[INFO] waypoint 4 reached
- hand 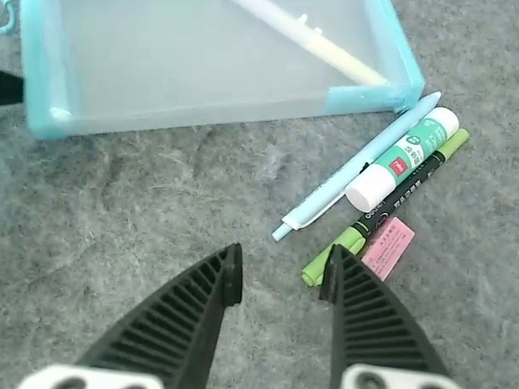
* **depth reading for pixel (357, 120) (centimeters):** 24
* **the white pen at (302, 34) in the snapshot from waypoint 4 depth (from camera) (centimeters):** 25
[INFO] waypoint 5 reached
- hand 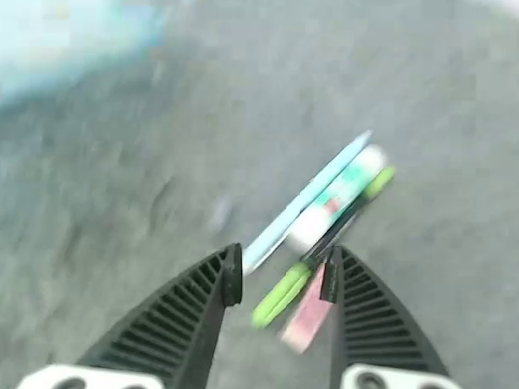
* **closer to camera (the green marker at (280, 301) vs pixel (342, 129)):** green marker at (280, 301)
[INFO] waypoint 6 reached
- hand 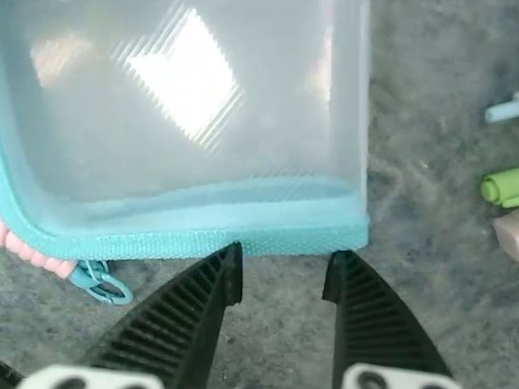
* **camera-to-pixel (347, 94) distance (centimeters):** 13
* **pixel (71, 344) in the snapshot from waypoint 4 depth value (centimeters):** 19
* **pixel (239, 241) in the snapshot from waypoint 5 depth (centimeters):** 24
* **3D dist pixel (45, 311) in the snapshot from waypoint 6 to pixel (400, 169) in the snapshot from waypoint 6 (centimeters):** 16
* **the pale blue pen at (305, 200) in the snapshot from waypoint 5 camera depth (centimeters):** 25
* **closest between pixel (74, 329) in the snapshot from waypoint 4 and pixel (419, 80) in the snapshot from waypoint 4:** pixel (74, 329) in the snapshot from waypoint 4
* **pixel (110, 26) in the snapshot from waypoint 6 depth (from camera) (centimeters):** 12
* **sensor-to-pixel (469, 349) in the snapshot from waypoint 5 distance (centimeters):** 24
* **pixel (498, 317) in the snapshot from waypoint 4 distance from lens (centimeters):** 22
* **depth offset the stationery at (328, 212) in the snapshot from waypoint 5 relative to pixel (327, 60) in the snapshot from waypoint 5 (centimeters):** -6
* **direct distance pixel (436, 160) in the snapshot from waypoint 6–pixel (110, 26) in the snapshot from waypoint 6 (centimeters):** 12
